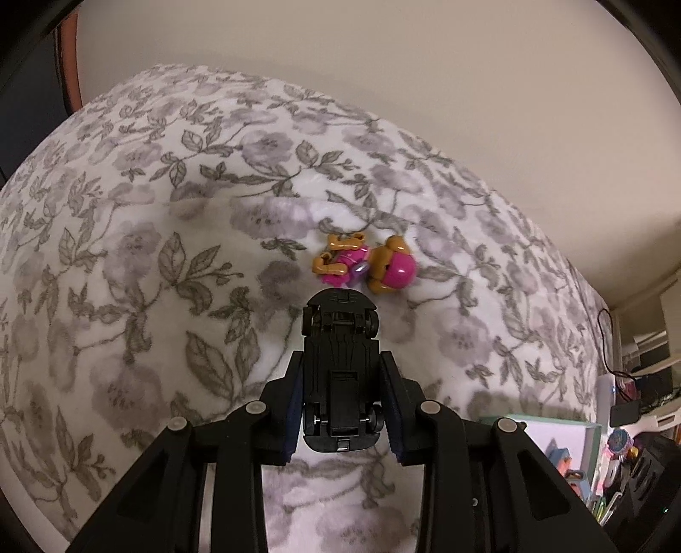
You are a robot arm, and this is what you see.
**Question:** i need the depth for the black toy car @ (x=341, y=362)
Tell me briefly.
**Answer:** Estimated at 0.107 metres.

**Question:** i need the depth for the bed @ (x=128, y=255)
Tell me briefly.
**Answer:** Estimated at 0.172 metres.

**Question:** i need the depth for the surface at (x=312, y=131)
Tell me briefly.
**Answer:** Estimated at 0.294 metres.

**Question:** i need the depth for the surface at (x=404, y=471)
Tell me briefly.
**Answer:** Estimated at 0.167 metres.

